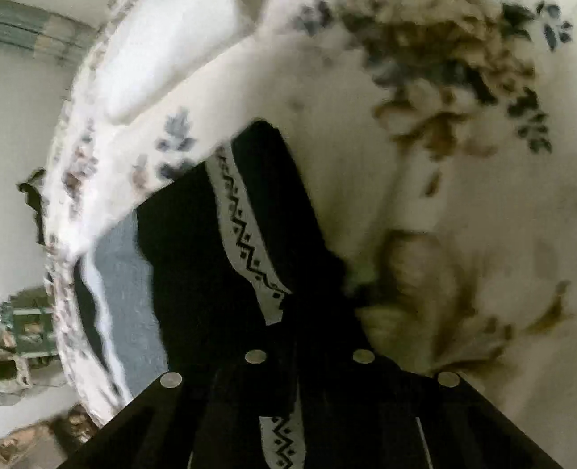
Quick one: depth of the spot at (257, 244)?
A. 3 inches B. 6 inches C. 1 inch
B. 6 inches
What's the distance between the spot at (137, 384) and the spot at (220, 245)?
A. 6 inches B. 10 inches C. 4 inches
A. 6 inches
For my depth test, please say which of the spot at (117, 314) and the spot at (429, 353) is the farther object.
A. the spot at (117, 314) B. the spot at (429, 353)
A. the spot at (117, 314)
